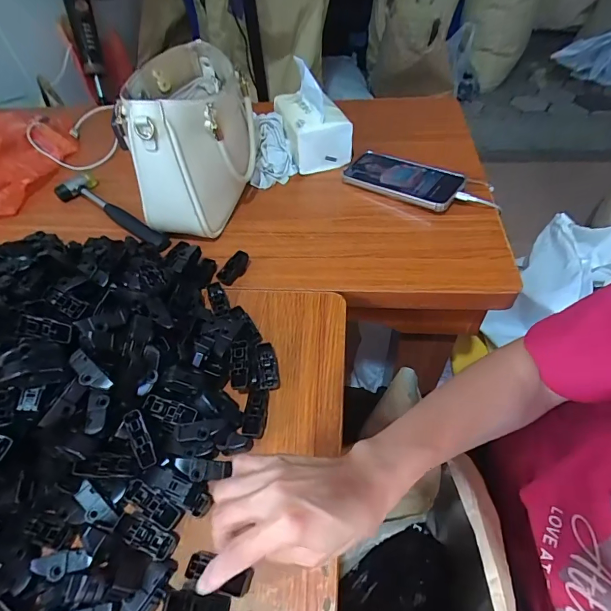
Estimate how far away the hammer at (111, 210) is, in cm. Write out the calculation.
Opposite edges: (57, 185), (170, 243)
True size across the line of sight ≈ 18.6 cm
Size in the image = √((170 - 57)² + (243 - 185)²) = 127 px
Focal length ≈ 390 px
Depth = focal length × true size / size in the image = 390 × 18.6 / 127 = 57.1 cm
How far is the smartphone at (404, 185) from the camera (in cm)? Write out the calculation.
Opposite edges: (346, 167), (456, 195)
True size across the line of sight ≈ 16.7 cm
Size in the image = √((456 - 346)² + (195 - 167)²) = 114 px
Depth = focal length × true size / size in the image = 390 × 16.7 / 114 = 57.1 cm
